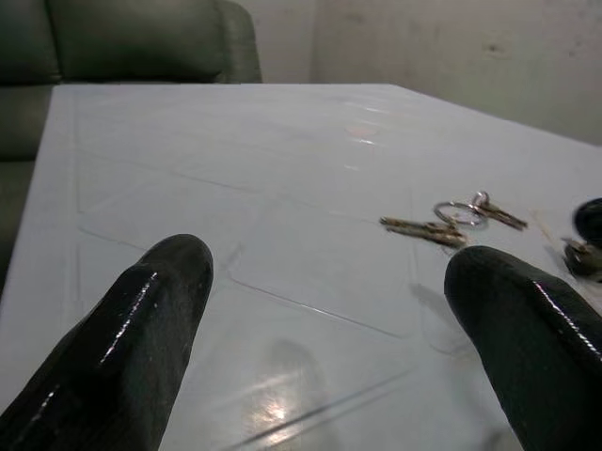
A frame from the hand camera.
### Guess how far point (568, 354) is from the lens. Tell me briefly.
Point (568, 354) sits about 62 mm away.

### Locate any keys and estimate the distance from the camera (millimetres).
(442, 228), 279 mm

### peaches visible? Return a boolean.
False

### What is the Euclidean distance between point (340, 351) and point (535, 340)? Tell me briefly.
About 111 mm apart.

